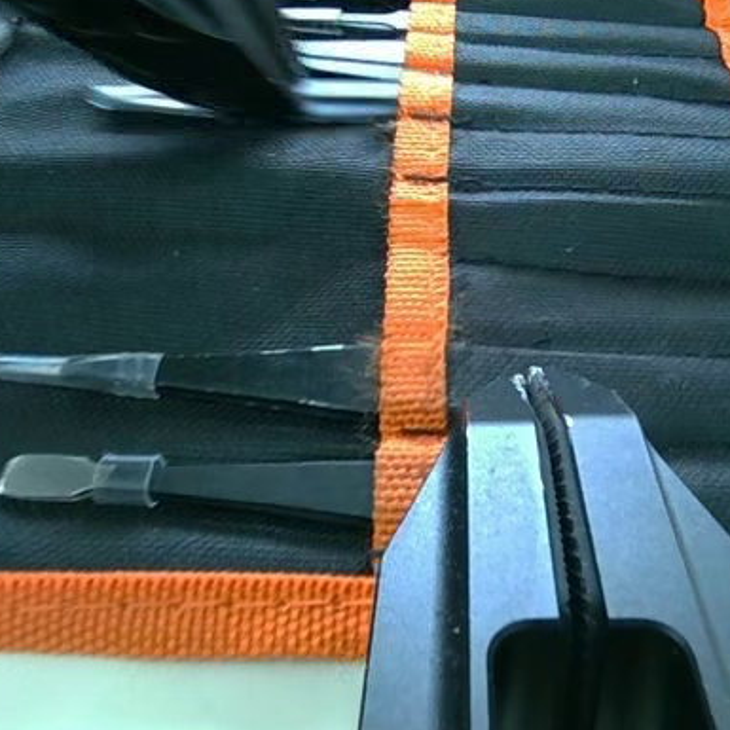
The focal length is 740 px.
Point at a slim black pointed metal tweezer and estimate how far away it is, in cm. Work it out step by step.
Location: (328, 378)
Edges: (0, 380), (376, 380)
Size in the image = 376 − 0 = 376 px
Physical size ≈ 5.7 cm
Distance = focal length × physical size / size in the image = 740 × 5.7 / 376 = 11.2 cm
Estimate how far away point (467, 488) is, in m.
0.07
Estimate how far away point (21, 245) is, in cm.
12.6
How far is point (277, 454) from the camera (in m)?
0.10
